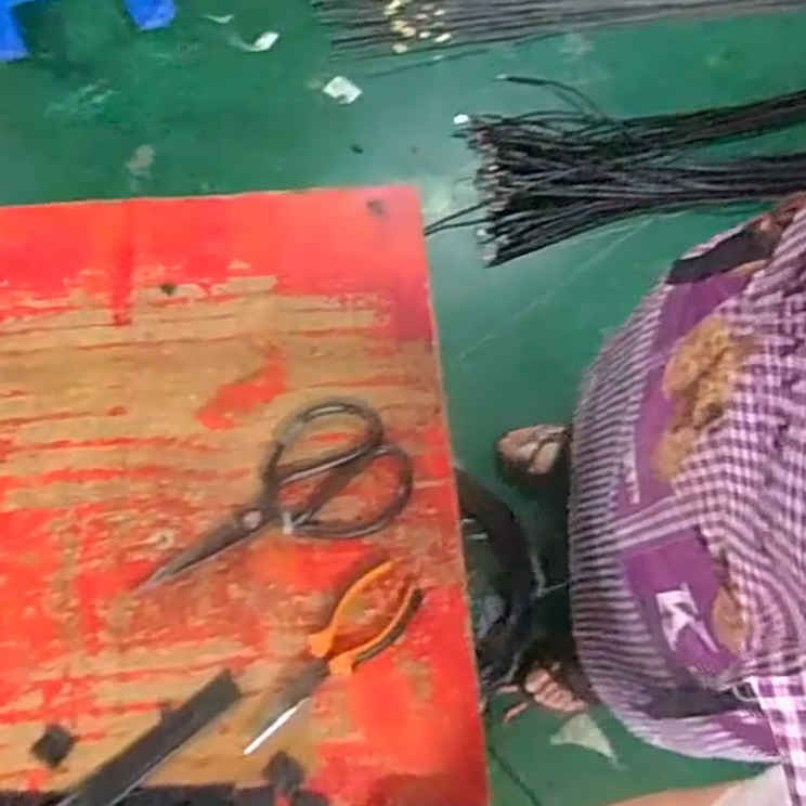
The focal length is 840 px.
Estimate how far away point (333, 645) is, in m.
0.601
